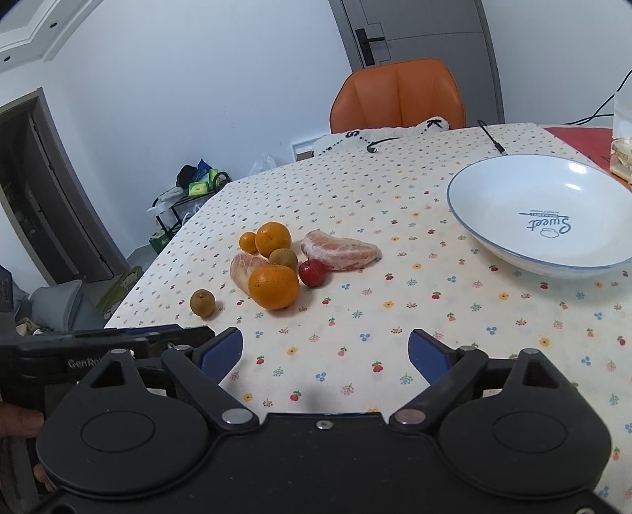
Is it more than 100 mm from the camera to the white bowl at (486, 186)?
yes
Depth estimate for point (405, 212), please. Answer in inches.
about 12.7 in
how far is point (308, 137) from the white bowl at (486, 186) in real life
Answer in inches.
about 65.6 in
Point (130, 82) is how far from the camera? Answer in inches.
about 60.3 in
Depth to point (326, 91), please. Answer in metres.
about 1.570 m
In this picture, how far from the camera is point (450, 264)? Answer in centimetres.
about 23.5 cm
